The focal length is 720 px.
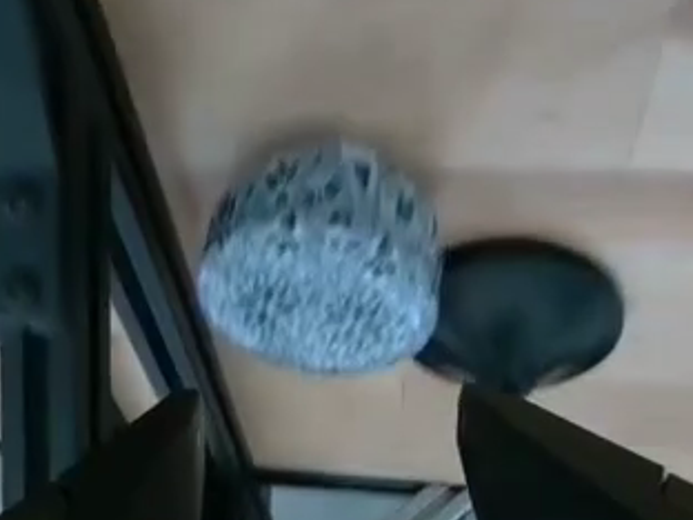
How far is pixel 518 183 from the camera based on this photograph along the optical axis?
8.08 inches

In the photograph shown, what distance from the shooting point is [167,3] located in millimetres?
173

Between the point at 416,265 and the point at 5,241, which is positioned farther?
the point at 416,265

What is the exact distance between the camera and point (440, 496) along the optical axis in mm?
325

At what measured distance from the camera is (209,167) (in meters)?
0.214

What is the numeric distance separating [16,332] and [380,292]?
0.313 feet

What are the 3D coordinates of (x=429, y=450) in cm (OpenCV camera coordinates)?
(3.6, 8.4, 32.2)

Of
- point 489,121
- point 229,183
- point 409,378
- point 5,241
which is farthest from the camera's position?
point 409,378

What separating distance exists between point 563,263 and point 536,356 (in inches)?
1.14

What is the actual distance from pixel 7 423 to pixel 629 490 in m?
0.154

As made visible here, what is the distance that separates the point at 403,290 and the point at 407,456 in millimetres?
157

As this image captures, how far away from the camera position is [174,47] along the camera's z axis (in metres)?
0.183

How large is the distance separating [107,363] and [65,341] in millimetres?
16

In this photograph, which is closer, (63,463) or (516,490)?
(516,490)

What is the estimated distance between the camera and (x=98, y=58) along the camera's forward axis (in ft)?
0.577

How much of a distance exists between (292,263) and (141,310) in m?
0.076

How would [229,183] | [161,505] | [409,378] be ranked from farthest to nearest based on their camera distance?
[409,378] → [229,183] → [161,505]

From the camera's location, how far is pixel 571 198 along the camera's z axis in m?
0.207

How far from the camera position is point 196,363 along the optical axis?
10.65 inches

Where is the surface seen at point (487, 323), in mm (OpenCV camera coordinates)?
(42, 19, 224)

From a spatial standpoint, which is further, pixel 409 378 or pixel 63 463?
pixel 409 378

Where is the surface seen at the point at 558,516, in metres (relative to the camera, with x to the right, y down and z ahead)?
(0.022, 0.028, 0.079)

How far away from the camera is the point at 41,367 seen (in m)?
0.172
